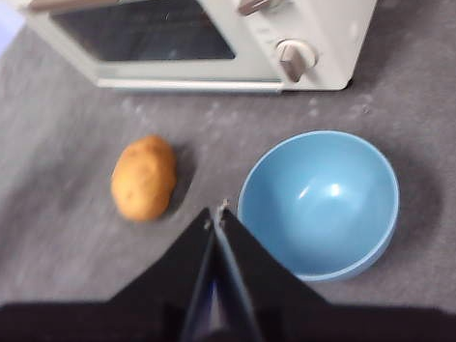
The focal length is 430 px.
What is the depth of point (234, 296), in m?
0.093
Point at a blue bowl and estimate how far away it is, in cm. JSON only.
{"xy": [318, 203], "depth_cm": 37.8}
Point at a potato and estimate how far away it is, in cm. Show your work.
Position in the image: (144, 172)
Endpoints: (143, 138), (143, 220)
Size in pixels = 220 - 138 = 82 px
Real size ≈ 8.6 cm
Distance from the camera = focal length · real size / size in pixels = 430 · 8.6 / 82 = 45.1 cm
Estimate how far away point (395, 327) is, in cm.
5.5
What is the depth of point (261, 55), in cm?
40.9
